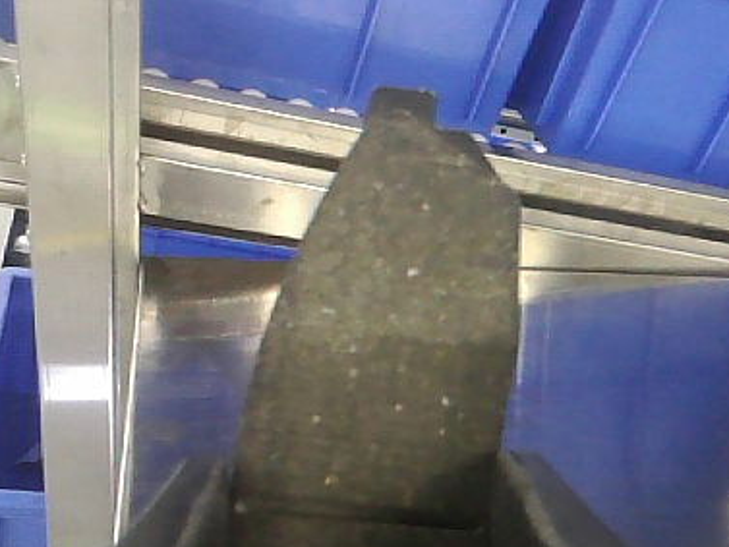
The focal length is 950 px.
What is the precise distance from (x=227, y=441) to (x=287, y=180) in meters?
0.191

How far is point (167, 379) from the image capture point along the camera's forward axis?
1.711 ft

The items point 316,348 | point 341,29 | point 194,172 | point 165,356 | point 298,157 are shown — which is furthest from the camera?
point 341,29

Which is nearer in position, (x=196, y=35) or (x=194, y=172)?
(x=194, y=172)

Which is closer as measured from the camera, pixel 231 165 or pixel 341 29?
pixel 231 165

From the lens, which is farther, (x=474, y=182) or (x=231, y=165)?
(x=231, y=165)

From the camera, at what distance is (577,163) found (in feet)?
2.310

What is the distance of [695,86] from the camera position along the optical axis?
0.723 meters

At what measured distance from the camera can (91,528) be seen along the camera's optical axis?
716 millimetres

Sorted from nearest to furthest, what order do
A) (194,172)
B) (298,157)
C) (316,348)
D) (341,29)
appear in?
(316,348) < (194,172) < (298,157) < (341,29)

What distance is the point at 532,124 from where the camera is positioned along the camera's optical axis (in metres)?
0.768

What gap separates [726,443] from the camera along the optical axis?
0.543m

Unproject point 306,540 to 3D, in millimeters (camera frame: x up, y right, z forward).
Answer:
(-32, -7, 115)

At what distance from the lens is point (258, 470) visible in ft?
0.380

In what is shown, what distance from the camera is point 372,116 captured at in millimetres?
134

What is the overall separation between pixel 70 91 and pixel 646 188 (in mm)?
414

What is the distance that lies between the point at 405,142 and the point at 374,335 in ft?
0.087

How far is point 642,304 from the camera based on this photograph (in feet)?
2.173

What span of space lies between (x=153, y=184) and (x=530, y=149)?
276 millimetres

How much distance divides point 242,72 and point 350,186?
1.982 feet

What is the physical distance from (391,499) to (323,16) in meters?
0.609

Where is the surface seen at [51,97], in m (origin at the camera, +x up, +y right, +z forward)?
(0.097, -0.173, 0.534)

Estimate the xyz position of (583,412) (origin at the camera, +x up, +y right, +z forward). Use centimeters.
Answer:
(-7.9, 12.4, 54.6)
